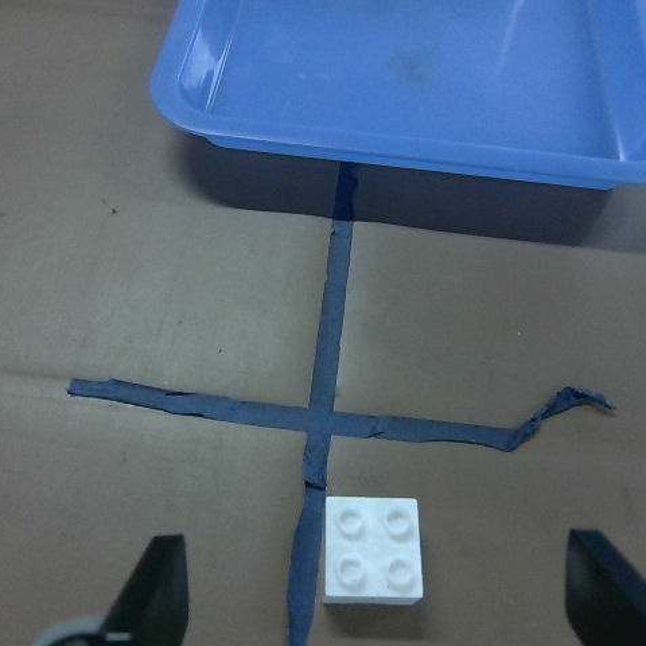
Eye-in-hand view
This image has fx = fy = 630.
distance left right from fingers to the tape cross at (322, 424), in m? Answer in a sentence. The sideways correction needed to align the end effector with the tape cross at (322, 424) is 0.014m to the left.
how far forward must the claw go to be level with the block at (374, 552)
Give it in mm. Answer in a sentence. The block at (374, 552) lies ahead of the gripper tips, along the gripper axis, by 44mm.
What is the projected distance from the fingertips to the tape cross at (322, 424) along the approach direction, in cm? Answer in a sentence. Depth-wise, along the approach, the tape cross at (322, 424) lies in front of the fingers by 9.3cm.
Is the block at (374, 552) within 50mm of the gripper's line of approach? yep
